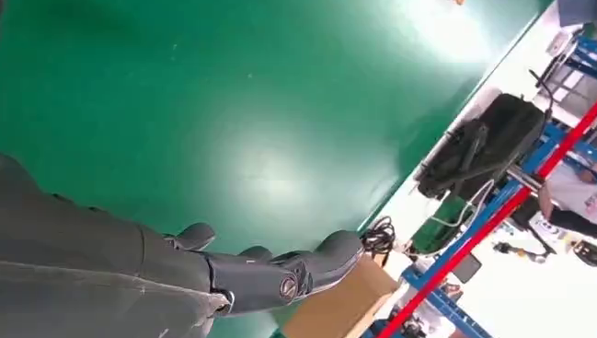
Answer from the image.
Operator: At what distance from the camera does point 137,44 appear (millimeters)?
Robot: 226 millimeters, roughly.
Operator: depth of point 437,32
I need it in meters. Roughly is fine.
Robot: Maybe 0.49 meters.
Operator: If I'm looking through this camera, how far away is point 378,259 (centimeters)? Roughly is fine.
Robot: It's roughly 92 centimeters from the lens.
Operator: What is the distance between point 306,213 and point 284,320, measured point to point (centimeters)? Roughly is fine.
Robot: I'd say 37 centimeters.
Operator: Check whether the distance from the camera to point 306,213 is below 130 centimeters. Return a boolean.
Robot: true
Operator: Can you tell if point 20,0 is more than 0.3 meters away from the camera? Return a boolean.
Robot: false
